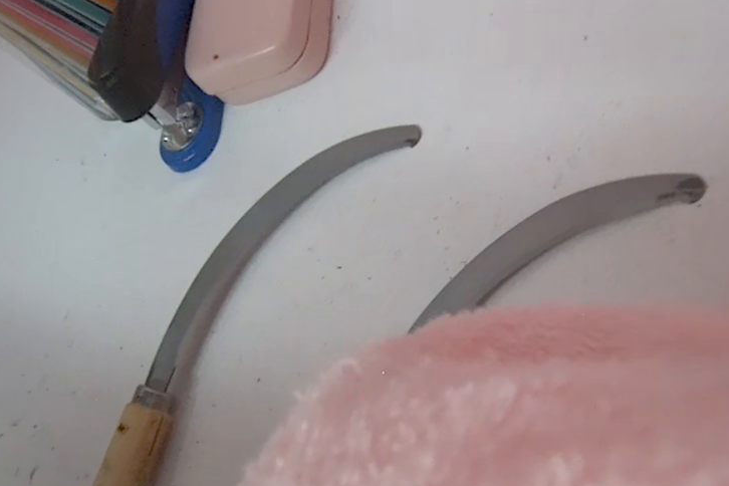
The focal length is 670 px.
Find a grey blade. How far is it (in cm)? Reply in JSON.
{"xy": [628, 197], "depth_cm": 24.5}
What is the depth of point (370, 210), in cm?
29.8
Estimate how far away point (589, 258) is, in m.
0.24
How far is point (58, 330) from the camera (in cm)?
36.8
